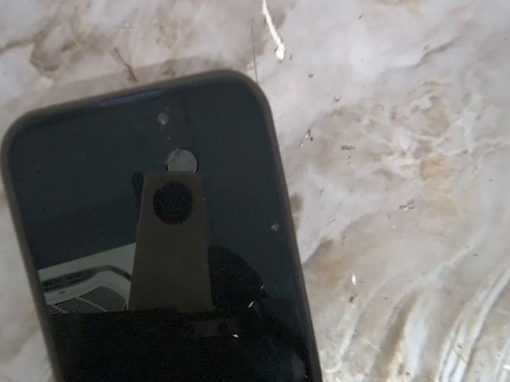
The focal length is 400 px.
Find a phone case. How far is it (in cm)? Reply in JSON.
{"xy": [279, 179], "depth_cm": 12.0}
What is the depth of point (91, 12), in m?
0.116
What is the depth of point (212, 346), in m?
0.117
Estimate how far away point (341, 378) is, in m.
0.130
